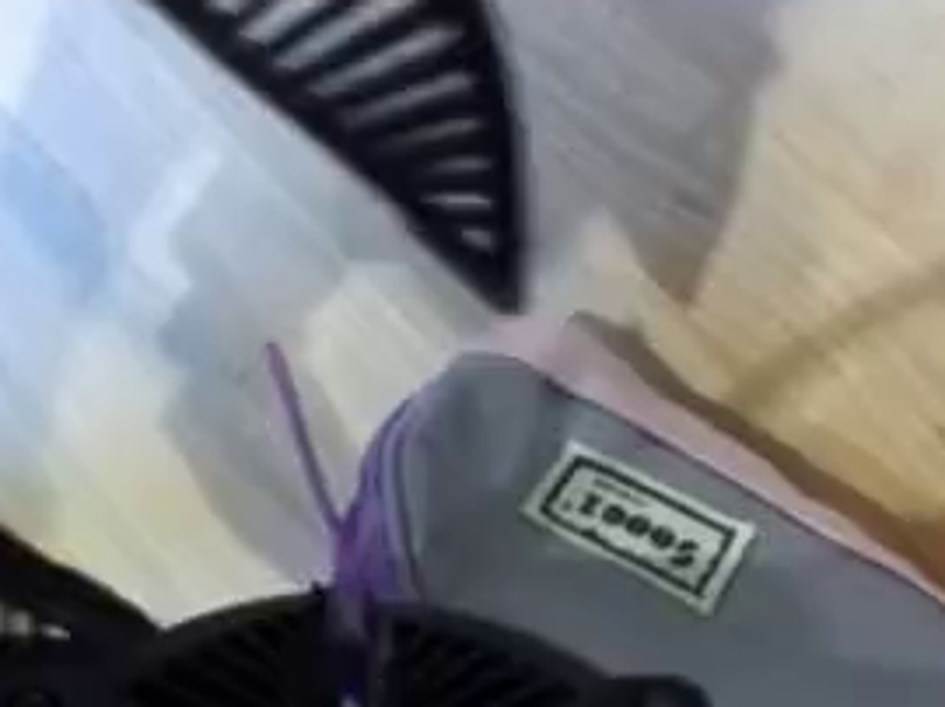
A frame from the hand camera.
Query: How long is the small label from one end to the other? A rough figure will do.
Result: ~4 cm
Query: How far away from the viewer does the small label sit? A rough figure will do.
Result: ~24 cm
